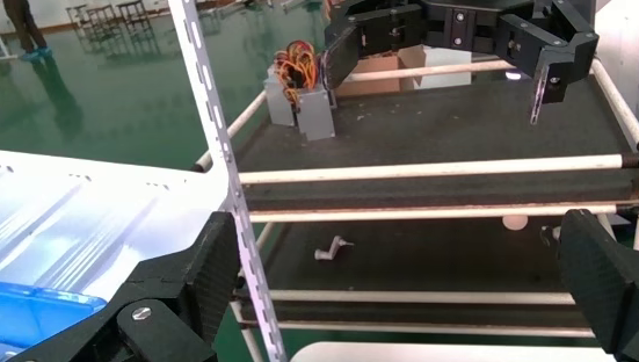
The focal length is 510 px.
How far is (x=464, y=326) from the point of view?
1338mm

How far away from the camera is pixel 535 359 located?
73.1cm

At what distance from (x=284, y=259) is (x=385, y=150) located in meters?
0.50

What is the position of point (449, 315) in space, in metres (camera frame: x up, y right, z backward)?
(-0.376, 0.366, -1.374)

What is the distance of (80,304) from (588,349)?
2.335 feet

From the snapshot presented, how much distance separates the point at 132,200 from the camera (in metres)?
0.70

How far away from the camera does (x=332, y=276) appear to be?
4.934 feet

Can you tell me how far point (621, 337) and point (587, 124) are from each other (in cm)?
139.6

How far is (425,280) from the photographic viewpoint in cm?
146.1

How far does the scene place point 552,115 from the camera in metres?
1.42

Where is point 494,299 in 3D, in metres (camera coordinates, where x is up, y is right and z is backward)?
(-0.338, 0.499, -1.380)

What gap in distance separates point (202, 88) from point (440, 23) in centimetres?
39.9

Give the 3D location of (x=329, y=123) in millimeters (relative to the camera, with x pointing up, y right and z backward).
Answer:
(168, 35, -1499)

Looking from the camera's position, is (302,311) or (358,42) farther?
(302,311)

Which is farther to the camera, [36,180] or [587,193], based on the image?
[587,193]

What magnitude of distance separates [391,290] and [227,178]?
34.62 inches

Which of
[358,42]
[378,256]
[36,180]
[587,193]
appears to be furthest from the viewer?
[378,256]

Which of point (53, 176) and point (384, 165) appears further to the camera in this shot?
point (384, 165)

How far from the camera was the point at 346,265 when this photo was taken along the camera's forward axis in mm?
1538

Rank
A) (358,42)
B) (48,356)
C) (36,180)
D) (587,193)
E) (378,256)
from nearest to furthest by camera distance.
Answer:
1. (48,356)
2. (358,42)
3. (36,180)
4. (587,193)
5. (378,256)

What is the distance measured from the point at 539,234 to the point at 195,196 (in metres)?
1.28

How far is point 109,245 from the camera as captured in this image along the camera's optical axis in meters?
0.62

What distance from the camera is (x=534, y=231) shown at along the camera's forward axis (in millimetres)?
1621
